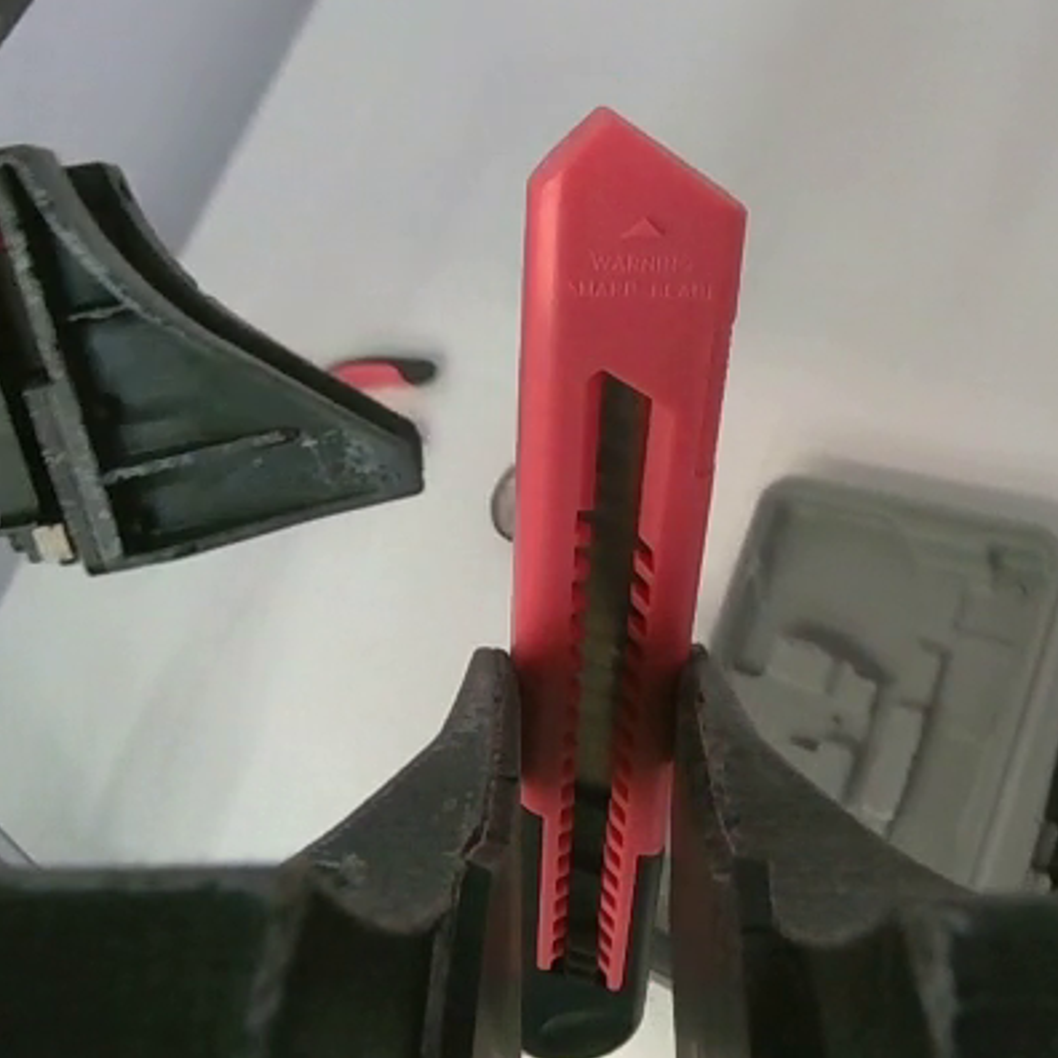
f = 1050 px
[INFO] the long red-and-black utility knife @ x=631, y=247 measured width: 2 cm
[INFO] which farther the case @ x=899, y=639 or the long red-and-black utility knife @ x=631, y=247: The case
